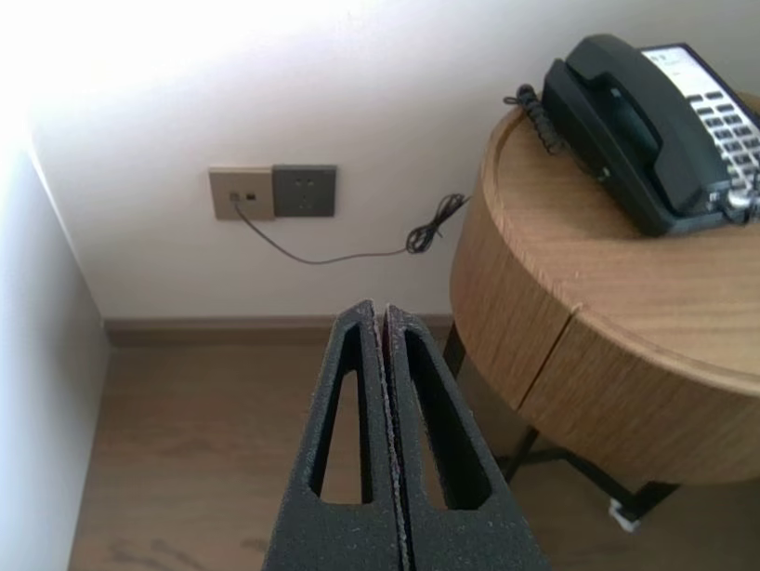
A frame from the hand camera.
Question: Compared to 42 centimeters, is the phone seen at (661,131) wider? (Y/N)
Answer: N.

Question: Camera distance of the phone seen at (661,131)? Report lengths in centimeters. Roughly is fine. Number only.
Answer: 47

